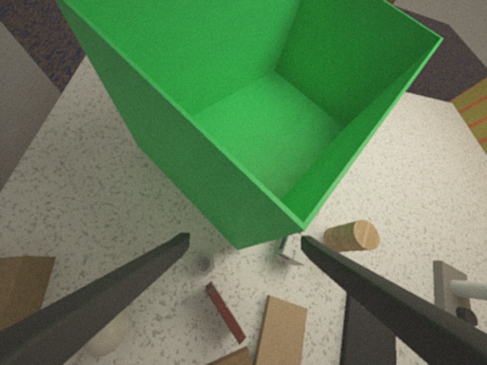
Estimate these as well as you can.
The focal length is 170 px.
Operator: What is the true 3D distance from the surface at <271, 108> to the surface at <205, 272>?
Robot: 0.339 meters
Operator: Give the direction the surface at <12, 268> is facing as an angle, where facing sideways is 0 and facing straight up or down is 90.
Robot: 89 deg
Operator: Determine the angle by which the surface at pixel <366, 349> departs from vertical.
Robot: 90 deg
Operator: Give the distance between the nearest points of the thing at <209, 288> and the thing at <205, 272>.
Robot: 0.010 meters
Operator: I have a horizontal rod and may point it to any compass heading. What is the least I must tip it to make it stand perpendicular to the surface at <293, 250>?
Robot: 90 deg
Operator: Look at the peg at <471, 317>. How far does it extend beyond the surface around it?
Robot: 0.011 meters
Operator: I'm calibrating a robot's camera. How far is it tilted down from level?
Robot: 63 deg
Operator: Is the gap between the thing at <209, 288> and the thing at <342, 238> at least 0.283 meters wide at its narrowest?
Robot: no
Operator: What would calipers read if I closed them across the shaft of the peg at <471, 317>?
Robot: 0.022 meters
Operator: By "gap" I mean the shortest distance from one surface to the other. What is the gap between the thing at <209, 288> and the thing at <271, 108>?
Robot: 0.051 meters
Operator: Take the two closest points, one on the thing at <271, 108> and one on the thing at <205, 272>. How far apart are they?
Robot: 0.029 meters
